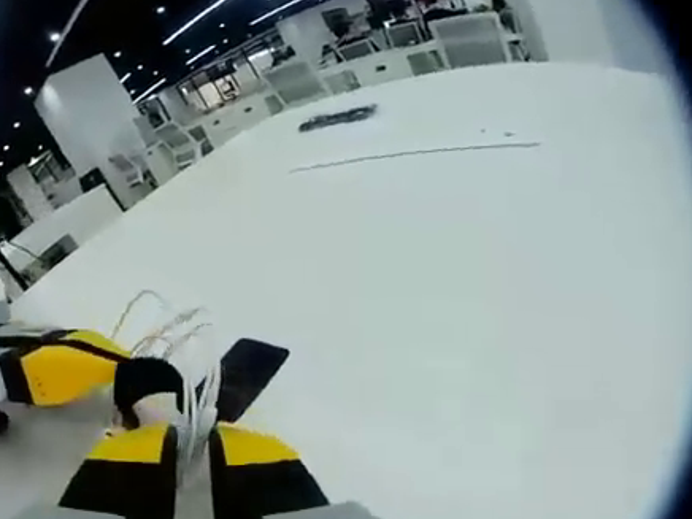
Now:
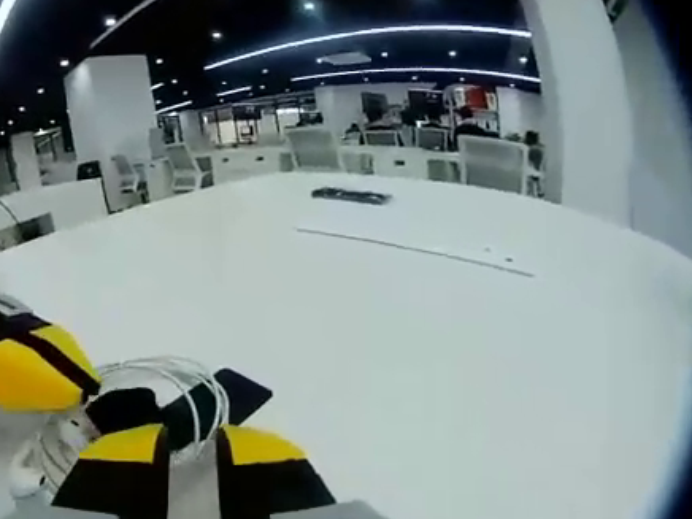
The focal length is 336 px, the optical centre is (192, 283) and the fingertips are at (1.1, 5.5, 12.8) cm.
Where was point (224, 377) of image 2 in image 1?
[241, 348]
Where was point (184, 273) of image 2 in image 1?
[195, 251]
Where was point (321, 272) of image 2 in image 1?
[322, 208]
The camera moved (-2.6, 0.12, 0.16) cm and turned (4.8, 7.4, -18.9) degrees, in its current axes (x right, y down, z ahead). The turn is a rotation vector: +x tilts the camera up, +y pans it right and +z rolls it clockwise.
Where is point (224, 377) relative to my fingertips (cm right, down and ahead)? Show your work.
In image 1: (241, 348)
Lens distortion: small
Corrected for the turn = (241, 348) rotated by (-4.8, -7.4, 18.9) degrees = (170, 382)
Shift in x = 170 - 224 = -54 px
Pixels from centre = 170 - 192 = -22 px
Depth = (focal length * move right - pixels from centre * move ahead) / shift = (336 * (-2.6) - (-22) * 0.16) / (-54) = (-873.6 - (-3.52)) / (-54) = -870.08 / (-54) = 16.1 cm
Right of the camera = (x - centre x) * depth / focal length = (224 - 192) * 16.1 / 336 = 1.5 cm
Down from the camera = (y - centre y) * depth / focal length = (377 - 283) * 16.1 / 336 = 4.5 cm
From the fingertips = (right, down, depth) - fingertips = (1.5, 4.5, 16.1) - (1.1, 5.5, 12.8) = (0.4, -1.0, 3.3) cm
Between the fingers? no
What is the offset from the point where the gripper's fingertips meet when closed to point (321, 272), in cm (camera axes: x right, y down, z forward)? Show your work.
In image 1: (322, 208)
Lens distortion: too large to triangulate
Estimated depth: about 27.8 cm
Right of the camera: about 11.3 cm
Down from the camera: about -1.0 cm
From the fingertips = (right, down, depth) - fingertips = (11.3, -1.0, 27.8) - (1.1, 5.5, 12.8) = (10.2, -6.5, 15.0) cm
Between the fingers? no
